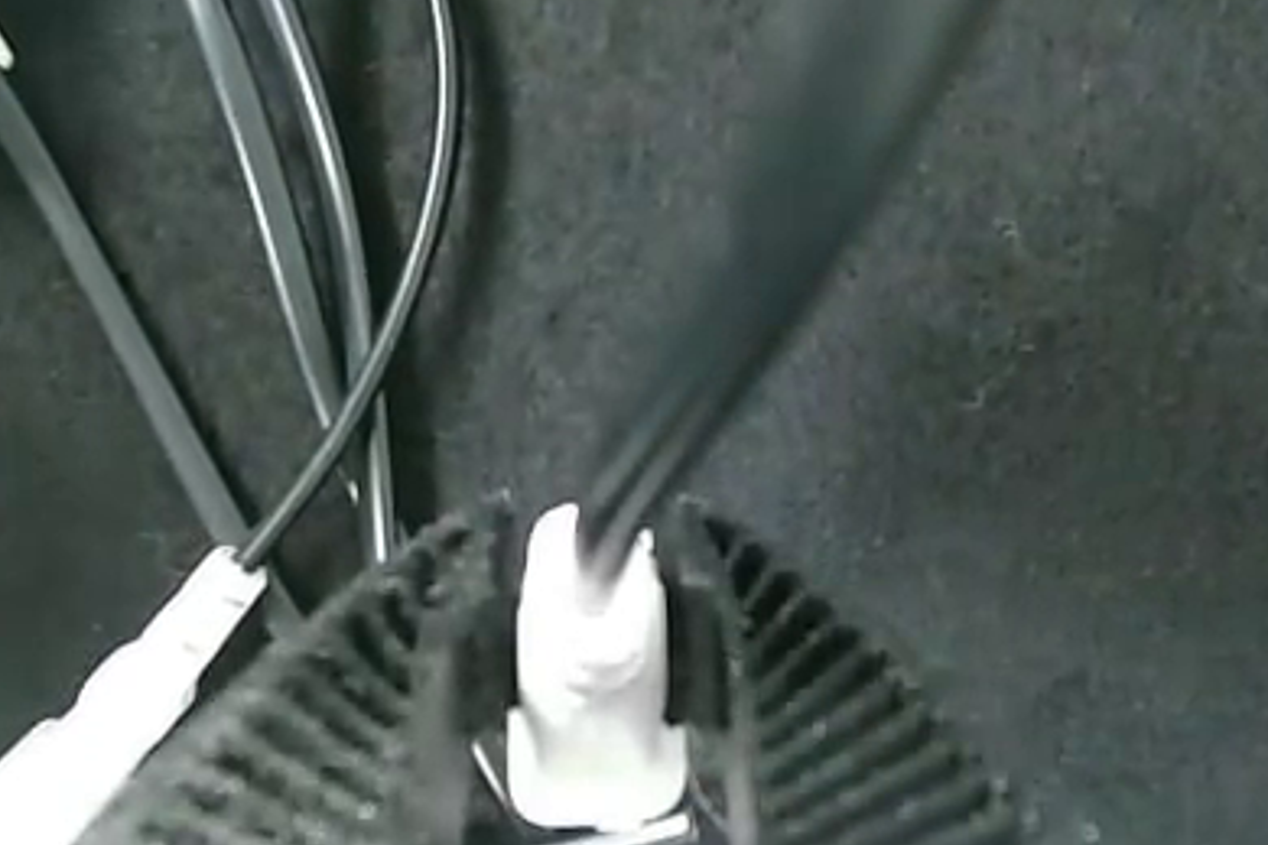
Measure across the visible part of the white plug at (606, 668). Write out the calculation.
Real size ≈ 1.2 cm
Edges: (518, 663), (667, 672)
Size in pixels = √((667 − 518)² + (672 − 663)²) = 149 px
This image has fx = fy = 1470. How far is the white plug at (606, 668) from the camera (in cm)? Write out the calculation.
Depth = focal length × real size / size in pixels = 1470 × 1.2 / 149 = 11.8 cm
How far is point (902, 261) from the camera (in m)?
0.175
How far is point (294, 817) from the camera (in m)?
0.092
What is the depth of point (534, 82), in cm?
18.0
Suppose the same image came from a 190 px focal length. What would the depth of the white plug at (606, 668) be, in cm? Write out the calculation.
Depth = focal length × real size / size in pixels = 190 × 1.2 / 149 = 1.5 cm
